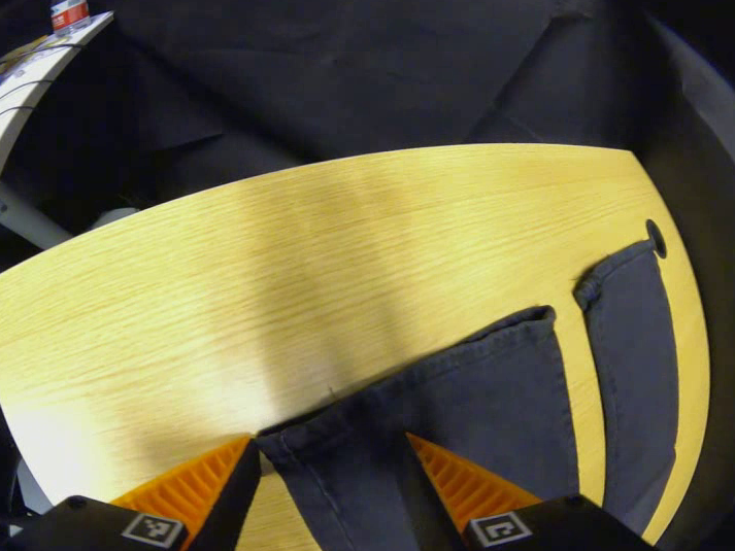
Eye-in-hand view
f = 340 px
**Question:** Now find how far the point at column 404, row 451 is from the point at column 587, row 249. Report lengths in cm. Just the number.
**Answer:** 20.0

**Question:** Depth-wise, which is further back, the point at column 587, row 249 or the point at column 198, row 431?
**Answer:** point at column 587, row 249

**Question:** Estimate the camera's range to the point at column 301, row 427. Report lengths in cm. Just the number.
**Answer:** 13.1

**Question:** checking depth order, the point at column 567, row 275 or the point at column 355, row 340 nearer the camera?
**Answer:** point at column 355, row 340

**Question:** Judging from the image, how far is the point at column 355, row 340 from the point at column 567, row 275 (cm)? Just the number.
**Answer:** 15.0

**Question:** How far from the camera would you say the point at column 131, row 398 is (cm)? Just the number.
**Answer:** 11.7

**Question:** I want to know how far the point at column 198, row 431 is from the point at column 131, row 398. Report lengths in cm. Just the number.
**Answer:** 3.9

